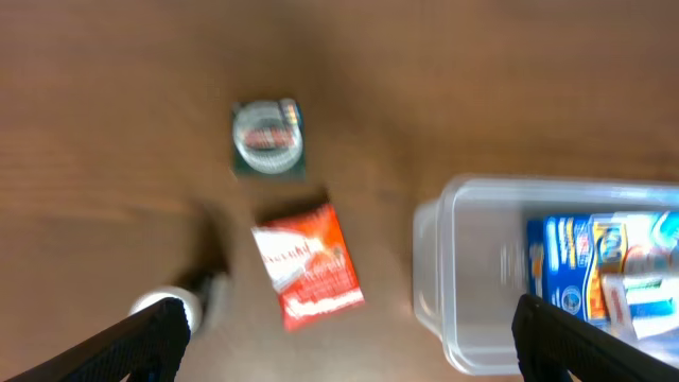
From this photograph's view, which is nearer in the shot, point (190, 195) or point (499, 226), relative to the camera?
point (190, 195)

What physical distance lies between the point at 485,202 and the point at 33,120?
1.397 ft

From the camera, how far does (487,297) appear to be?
1.089 ft

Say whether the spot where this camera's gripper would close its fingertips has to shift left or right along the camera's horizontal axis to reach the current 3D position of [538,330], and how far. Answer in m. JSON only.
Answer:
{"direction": "right", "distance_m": 0.049}

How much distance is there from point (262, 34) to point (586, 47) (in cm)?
36.5

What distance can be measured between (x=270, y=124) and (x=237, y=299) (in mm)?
156

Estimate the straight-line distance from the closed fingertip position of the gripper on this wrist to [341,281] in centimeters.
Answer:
19.2

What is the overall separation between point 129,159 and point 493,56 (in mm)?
382

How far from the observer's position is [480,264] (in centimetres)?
33.6

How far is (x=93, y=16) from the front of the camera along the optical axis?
0.32 meters

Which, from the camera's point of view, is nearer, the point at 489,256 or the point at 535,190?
the point at 535,190

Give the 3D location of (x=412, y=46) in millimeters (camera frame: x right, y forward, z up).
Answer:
(74, 363, 154)

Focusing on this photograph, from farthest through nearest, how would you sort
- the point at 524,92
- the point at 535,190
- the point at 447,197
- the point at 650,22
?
the point at 650,22 > the point at 524,92 > the point at 535,190 > the point at 447,197

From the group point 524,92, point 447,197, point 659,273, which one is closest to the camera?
point 447,197

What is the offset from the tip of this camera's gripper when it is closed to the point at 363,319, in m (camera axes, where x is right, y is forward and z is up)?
(0.020, 0.218, -0.083)

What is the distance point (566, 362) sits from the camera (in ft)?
0.24

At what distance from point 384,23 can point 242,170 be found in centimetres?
21.4

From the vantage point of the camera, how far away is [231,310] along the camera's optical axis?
0.984 ft

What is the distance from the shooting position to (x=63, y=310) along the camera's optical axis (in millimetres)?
283

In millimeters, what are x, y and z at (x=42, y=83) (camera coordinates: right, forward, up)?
(-270, 307, 98)

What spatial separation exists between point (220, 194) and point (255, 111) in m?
0.08

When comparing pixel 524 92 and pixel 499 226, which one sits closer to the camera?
pixel 499 226

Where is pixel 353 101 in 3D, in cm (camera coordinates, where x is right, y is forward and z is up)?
(1.2, 34.5, 9.1)

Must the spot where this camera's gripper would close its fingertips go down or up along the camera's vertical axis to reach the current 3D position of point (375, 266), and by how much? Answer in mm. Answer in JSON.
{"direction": "down", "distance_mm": 36}

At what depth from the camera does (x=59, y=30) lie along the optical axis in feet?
1.04

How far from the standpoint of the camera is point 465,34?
0.37 meters

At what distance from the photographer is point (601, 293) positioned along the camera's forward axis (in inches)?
12.45
